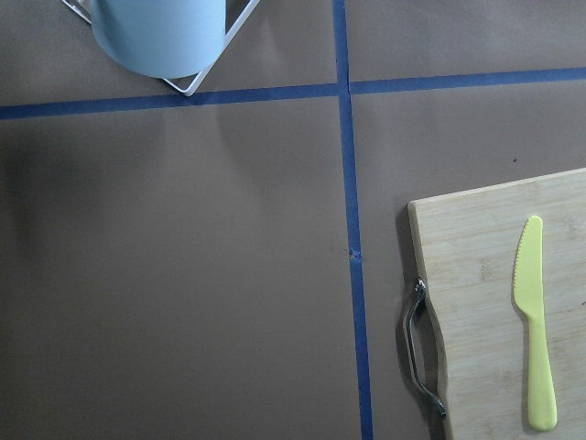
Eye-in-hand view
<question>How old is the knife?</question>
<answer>Can't tell from a photo</answer>
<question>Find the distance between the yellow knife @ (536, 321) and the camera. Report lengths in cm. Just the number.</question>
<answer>34.1</answer>
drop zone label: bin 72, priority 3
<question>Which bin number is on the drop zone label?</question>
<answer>Bin 72</answer>
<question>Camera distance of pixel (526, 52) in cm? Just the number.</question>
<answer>34.5</answer>
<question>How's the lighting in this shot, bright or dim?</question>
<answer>Fairly dim, with soft shadows</answer>
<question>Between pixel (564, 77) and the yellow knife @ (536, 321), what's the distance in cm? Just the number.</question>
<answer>20.0</answer>
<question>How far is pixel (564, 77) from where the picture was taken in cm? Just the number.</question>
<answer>34.7</answer>
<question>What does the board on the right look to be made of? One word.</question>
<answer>Wood</answer>
